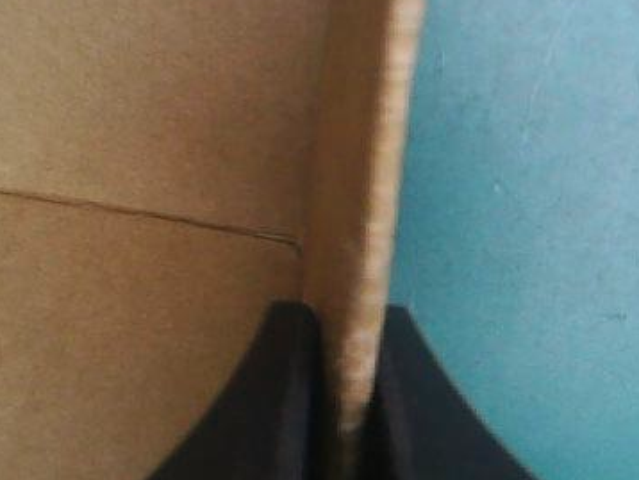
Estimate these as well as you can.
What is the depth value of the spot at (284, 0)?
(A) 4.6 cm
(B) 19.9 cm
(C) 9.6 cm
B
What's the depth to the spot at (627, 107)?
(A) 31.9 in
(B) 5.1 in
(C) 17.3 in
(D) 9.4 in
D
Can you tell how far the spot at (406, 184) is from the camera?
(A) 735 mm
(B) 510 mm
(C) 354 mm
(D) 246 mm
D
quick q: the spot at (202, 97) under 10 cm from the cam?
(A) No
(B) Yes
A
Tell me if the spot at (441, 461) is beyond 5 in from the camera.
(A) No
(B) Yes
A
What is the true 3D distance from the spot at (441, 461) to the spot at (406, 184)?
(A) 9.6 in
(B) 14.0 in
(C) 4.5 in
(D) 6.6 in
D
